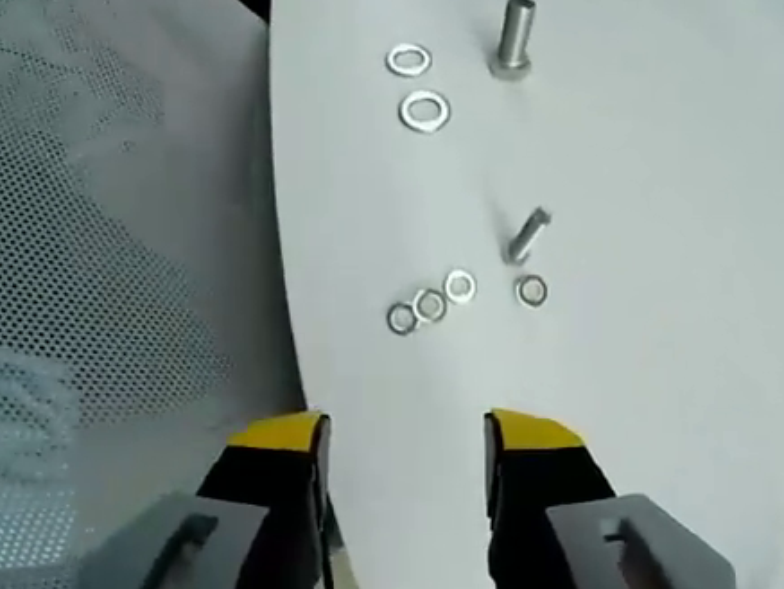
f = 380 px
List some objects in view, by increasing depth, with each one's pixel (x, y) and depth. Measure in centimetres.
silver metal bolt: [519, 248]; 19.7 cm
silver metal washer: [531, 290]; 21.0 cm
silver metal washer: [402, 318]; 21.4 cm
silver metal washer: [427, 306]; 21.5 cm
silver metal washer: [460, 286]; 21.6 cm
silver metal washer: [406, 115]; 25.3 cm
silver metal washer: [422, 60]; 27.0 cm

